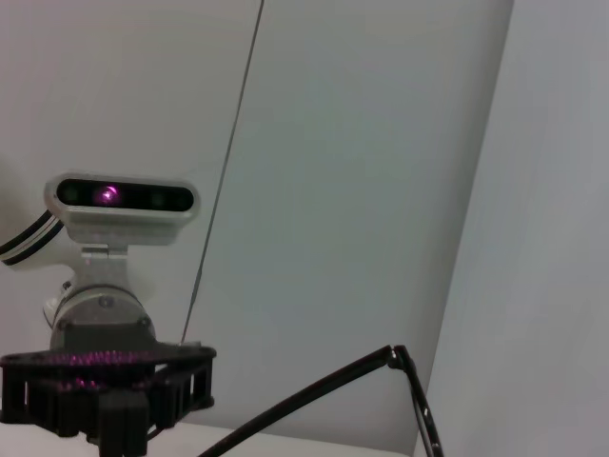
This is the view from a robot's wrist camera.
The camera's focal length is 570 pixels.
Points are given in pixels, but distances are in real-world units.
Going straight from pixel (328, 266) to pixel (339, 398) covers 20.6 centimetres.
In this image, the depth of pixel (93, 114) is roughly 68.7 centimetres.
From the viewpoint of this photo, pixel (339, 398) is 86.5 centimetres away.
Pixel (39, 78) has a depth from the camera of 66.3 centimetres.
